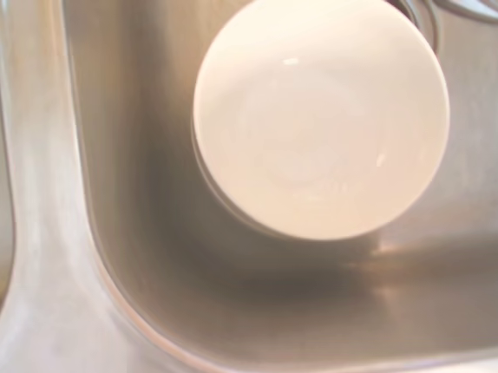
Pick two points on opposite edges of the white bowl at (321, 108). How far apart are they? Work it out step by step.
Real span ~ 15.5 cm
Edge pixels: (193, 119), (448, 119)
Apparent span = 448 - 193 = 255 px
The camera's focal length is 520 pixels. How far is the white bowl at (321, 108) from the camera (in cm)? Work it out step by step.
Depth = focal length * real span / apparent span = 520 * 15.5 / 255 = 31.6 cm
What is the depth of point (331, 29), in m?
0.324
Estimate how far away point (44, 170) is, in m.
0.206
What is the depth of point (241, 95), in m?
0.325
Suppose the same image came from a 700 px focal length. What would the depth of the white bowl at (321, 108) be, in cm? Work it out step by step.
Depth = focal length * real span / apparent span = 700 * 15.5 / 255 = 42.5 cm
